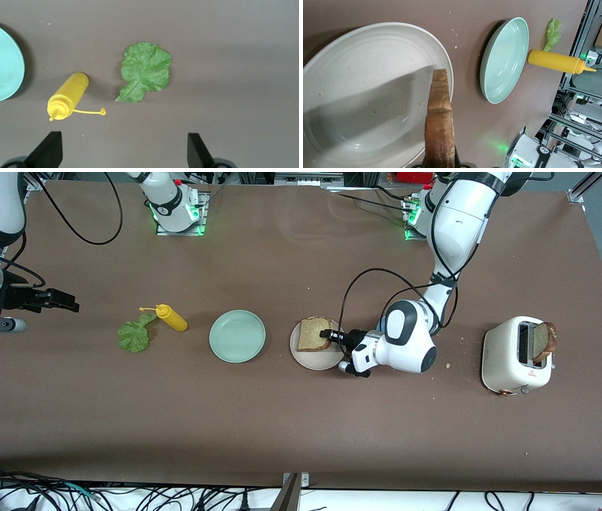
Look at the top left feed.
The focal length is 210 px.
1. Along the approach vector, what's the offset from the TCP to the green lettuce leaf @ column 145, row 71, in mm?
335
2. How far to the side of the end effector does the yellow squeeze bottle @ column 67, row 96 lie, in mm? Count right as positive.
-122
3. Still short of the yellow squeeze bottle @ column 67, row 96 after the jaws advance 96 millimeters straight ahead?
yep
4. So if I just push forward from here, do I pass within 40 millimeters of the green lettuce leaf @ column 145, row 71?
yep
